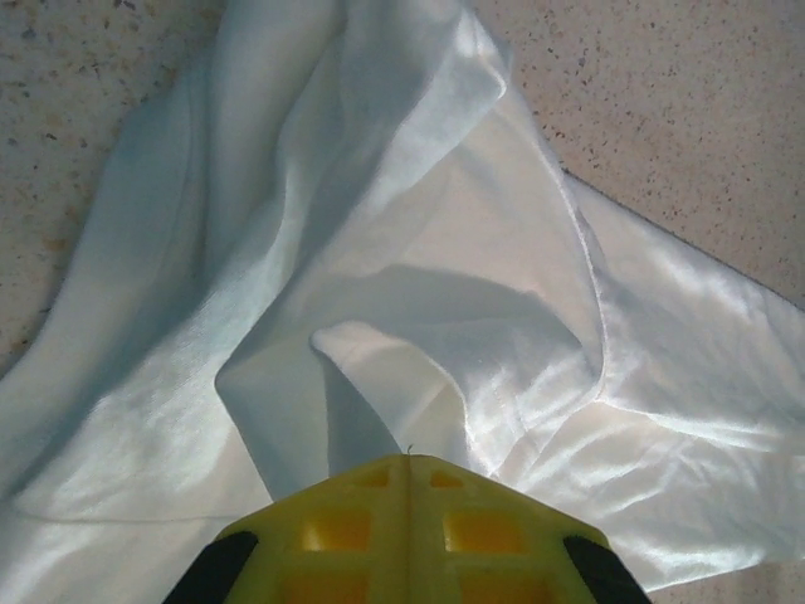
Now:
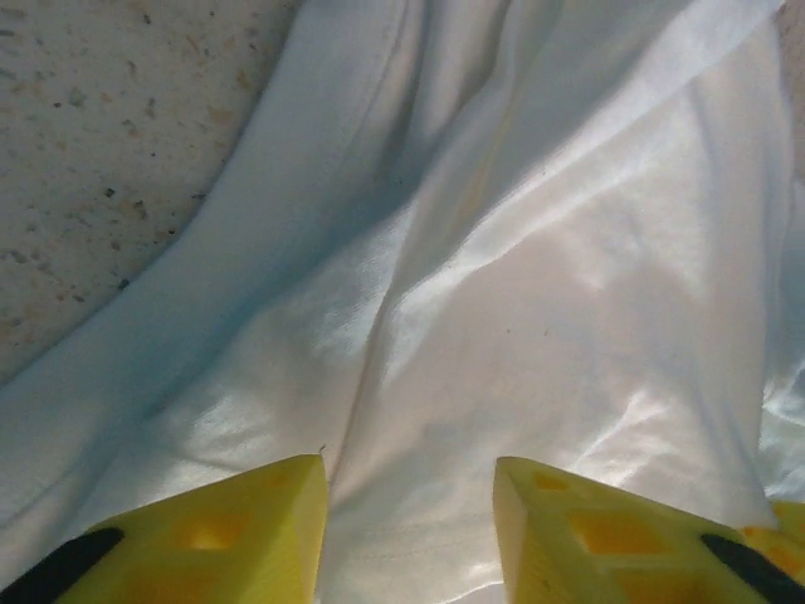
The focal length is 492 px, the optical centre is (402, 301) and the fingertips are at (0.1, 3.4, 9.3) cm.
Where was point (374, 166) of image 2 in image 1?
[187, 268]
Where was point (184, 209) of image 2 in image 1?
[33, 322]
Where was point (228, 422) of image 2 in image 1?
[85, 487]
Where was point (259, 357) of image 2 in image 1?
[107, 433]
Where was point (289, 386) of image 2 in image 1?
[136, 452]
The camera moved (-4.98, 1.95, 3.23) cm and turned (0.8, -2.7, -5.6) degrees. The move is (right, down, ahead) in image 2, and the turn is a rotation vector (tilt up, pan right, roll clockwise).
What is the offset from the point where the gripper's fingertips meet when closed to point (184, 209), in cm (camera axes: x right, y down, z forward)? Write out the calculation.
In image 1: (33, 322)
Lens distortion: small
With the camera's turn undone = (33, 322) rotated by (-0.8, 2.7, 5.6) degrees = (67, 294)
Shift in x = 67 - 184 = -117 px
Pixels from centre = 67 - 402 = -335 px
Depth = (focal length * move right - pixels from centre * move ahead) / shift = (492 * (-4.98) - (-335) * 3.23) / (-117) = (-2450.16 - (-1082.05)) / (-117) = -1368.11 / (-117) = 11.7 cm
Right of the camera = (x - centre x) * depth / focal length = (184 - 402) * 11.7 / 492 = -5.2 cm
Down from the camera = (y - centre y) * depth / focal length = (209 - 301) * 11.7 / 492 = -2.2 cm
Offset = (right, down, depth) - fingertips = (-5.2, -2.2, 11.7) - (0.1, 3.4, 9.3) = (-5.3, -5.6, 2.4) cm
Between the fingers? no
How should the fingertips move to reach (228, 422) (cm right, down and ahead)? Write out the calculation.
In image 1: (85, 487)
Lens distortion: small
With the camera's turn undone = (85, 487) rotated by (-0.8, 2.7, 5.6) degrees = (99, 459)
Shift in x = 99 - 228 = -129 px
Pixels from centre = 99 - 402 = -303 px
Depth = (focal length * move right - pixels from centre * move ahead) / shift = (492 * (-4.98) - (-303) * 3.23) / (-129) = (-2450.16 - (-978.69)) / (-129) = -1471.47 / (-129) = 11.4 cm
Right of the camera = (x - centre x) * depth / focal length = (228 - 402) * 11.4 / 492 = -4.0 cm
Down from the camera = (y - centre y) * depth / focal length = (422 - 301) * 11.4 / 492 = 2.8 cm
Offset = (right, down, depth) - fingertips = (-4.0, 2.8, 11.4) - (0.1, 3.4, 9.3) = (-4.1, -0.6, 2.1) cm
Between the fingers? no
